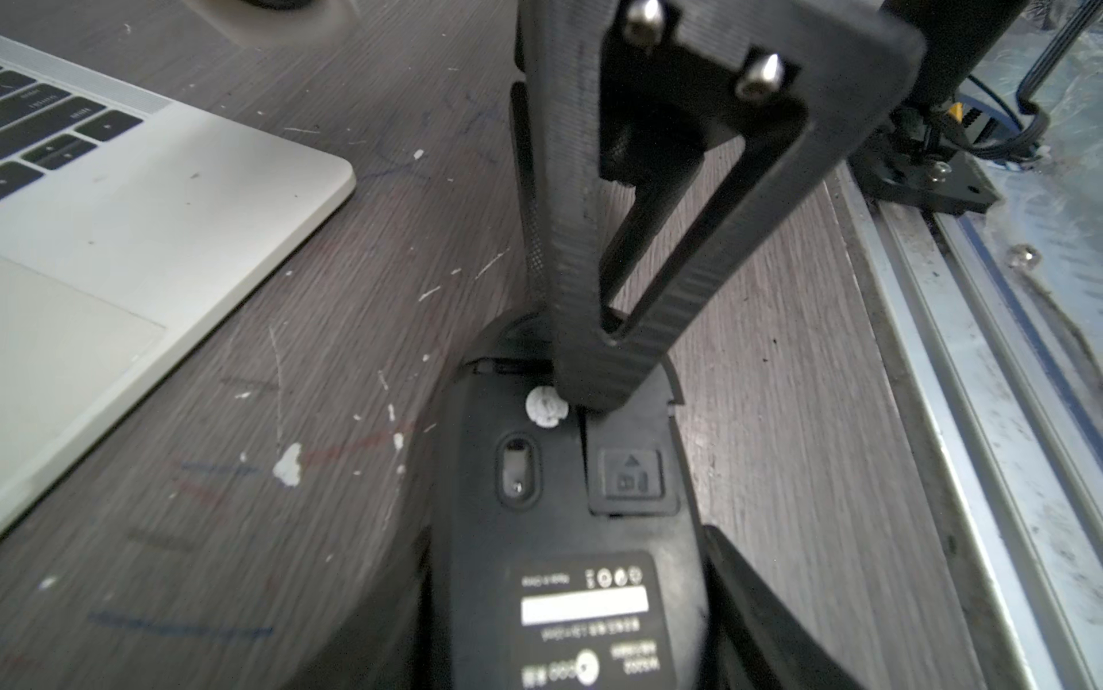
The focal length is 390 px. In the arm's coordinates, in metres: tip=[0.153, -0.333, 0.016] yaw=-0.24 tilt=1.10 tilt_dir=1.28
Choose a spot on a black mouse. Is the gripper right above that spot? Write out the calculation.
Black mouse: at (556, 478)
Where the gripper would land: (562, 549)
Gap right in the picture ≈ -0.004 m
Gap up in the picture ≈ 0.008 m
Picture right, in the arm's axes = (cos(yaw), sin(yaw)) = (cos(-0.24), sin(-0.24)) = (0.971, -0.238)
Picture up, in the arm's axes = (-sin(yaw), cos(yaw)) = (0.238, 0.971)
Move = gap right × picture right + gap up × picture up = -0.004 × (0.971, -0.238) + 0.008 × (0.238, 0.971) = (-0.002, 0.009) m
Target = tip + move = (0.153, -0.333) + (-0.002, 0.009) = (0.151, -0.324) m
Length of the move = √((-0.002)² + 0.009²) = 0.009 m
Lined up (within 0.02 m)? 0.009 < 0.02, so yes
